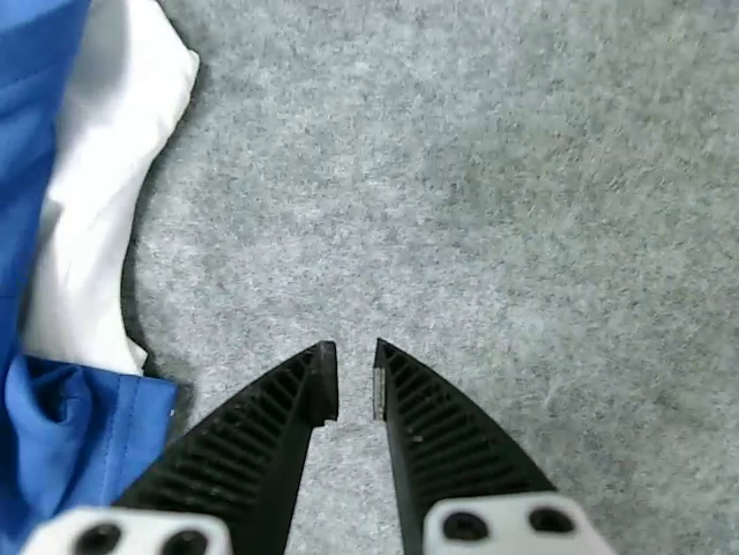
What's the distance from my viewpoint to the grey table cover @ [521, 174]? Around 6.9 inches
What distance separates the blue shirt @ [57, 456] from the grey table cover @ [521, 174]? Around 6.6 inches
As seen in the photo, which lies farther from the camera: pixel [307, 517] or pixel [686, 23]? Pixel [307, 517]
Distance from pixel [307, 517] to the white cloth @ [97, 219]? Around 5.2 inches
How far does pixel [296, 149] lie from the point of view of this shot? Around 6.9 inches
